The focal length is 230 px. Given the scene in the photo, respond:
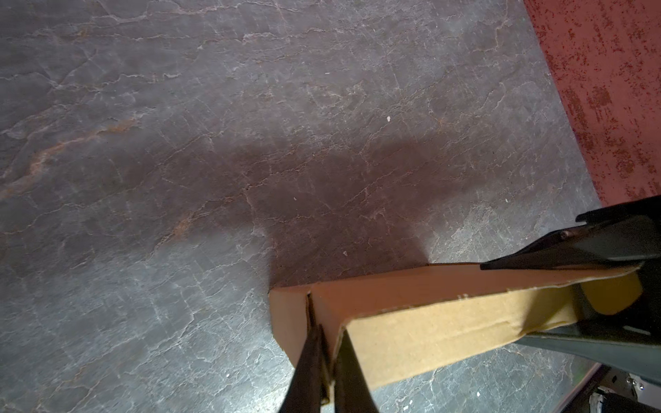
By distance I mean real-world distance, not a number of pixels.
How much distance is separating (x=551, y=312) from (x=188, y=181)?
29.3cm

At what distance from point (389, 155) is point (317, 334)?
0.857ft

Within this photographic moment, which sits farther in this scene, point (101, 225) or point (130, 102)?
point (130, 102)

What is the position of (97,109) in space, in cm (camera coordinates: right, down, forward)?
(-20.5, -7.9, 20.6)

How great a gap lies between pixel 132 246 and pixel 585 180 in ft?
2.415

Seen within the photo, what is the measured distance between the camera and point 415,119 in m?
0.336

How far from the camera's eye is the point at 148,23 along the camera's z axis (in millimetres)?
234

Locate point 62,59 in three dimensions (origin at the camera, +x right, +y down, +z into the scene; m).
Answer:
(-0.233, -0.119, 0.204)

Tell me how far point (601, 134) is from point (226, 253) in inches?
29.70

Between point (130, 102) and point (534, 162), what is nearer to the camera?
point (130, 102)

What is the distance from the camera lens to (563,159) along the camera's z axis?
0.449m

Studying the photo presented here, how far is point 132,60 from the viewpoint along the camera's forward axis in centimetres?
22.3

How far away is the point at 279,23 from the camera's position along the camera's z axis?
28.7cm

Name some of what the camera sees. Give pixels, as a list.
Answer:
- box [429, 322]

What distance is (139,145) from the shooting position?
21.2 cm

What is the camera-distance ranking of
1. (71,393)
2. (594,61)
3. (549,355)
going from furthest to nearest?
(594,61)
(549,355)
(71,393)

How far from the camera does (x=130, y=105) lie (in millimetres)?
216

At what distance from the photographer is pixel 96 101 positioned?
0.680 feet
